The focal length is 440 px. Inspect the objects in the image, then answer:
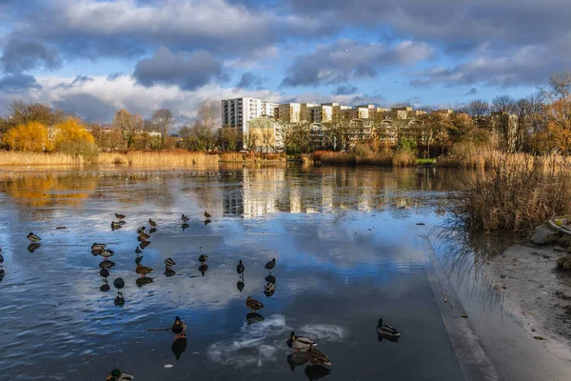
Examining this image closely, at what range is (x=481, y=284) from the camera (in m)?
8.16

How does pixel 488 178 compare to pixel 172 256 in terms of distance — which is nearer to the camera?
pixel 172 256

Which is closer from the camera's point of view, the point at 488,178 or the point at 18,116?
the point at 488,178

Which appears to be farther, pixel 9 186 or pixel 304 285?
pixel 9 186

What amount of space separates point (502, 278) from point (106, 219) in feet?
39.0

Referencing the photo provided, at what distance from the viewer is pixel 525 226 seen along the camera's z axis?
12773 millimetres

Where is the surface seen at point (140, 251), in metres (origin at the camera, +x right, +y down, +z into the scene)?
(-3.26, 1.38, 9.88)

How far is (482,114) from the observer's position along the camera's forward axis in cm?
7750

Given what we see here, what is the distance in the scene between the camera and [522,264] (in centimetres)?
945

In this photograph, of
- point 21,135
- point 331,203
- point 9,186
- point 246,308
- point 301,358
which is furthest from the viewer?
point 21,135

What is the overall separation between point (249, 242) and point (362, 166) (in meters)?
46.9

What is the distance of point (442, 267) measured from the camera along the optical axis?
9.30 m

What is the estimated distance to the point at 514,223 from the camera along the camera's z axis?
12852 mm

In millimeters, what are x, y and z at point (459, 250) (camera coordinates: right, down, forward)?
(4320, 1479, 10938)

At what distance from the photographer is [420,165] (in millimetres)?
54094

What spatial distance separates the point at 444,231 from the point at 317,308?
7803 millimetres

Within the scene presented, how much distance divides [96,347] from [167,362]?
1.04 m

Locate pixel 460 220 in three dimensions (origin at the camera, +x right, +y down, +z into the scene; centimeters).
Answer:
(584, 100, 1470)

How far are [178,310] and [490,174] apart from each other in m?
10.9

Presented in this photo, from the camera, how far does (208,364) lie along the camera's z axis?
509cm

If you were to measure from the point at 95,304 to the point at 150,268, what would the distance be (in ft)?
5.82

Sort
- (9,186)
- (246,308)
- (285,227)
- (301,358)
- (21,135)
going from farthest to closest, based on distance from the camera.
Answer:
1. (21,135)
2. (9,186)
3. (285,227)
4. (246,308)
5. (301,358)

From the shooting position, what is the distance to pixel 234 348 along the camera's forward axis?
548cm
